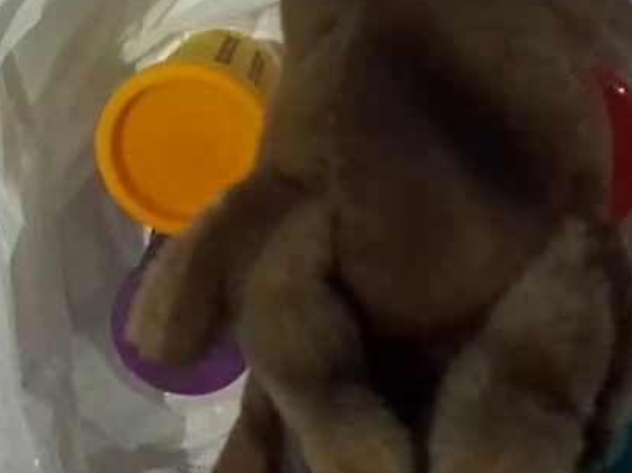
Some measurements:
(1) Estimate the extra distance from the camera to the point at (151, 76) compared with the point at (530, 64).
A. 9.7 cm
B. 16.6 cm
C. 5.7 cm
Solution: B.
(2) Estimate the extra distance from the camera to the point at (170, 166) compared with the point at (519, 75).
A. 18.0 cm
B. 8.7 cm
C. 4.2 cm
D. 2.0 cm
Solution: A.
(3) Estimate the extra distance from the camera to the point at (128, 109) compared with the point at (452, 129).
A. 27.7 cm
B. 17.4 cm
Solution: B.
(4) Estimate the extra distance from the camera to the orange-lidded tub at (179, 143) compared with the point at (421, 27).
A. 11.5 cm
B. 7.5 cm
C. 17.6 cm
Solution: C.
